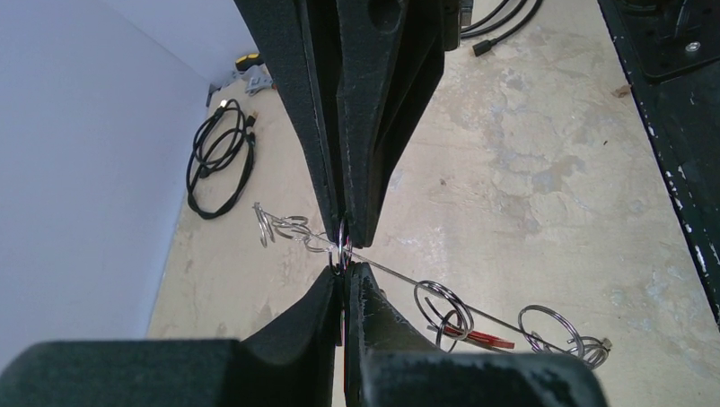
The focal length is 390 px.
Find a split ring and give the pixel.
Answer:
(345, 242)

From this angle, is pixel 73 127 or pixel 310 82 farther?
pixel 73 127

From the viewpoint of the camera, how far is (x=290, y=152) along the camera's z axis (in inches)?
23.58

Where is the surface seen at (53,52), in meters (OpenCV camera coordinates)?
(-0.499, -0.246, 0.635)

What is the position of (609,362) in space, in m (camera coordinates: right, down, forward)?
(0.182, 0.117, 0.274)

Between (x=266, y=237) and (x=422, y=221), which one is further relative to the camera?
(x=266, y=237)

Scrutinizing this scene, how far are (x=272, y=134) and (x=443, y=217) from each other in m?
0.36

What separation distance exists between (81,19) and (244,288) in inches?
22.44

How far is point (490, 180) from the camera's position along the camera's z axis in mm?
388

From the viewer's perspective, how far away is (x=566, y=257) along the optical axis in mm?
319

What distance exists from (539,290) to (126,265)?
640 mm

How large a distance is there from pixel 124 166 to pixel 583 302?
2.381 feet

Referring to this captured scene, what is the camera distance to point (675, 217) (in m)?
0.29

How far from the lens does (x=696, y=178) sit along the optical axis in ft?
0.94

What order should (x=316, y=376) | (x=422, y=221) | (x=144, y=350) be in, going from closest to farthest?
1. (x=144, y=350)
2. (x=316, y=376)
3. (x=422, y=221)

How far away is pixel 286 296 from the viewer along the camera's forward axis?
1.582 ft

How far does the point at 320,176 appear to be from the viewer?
0.394ft

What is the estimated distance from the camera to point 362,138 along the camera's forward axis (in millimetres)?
111
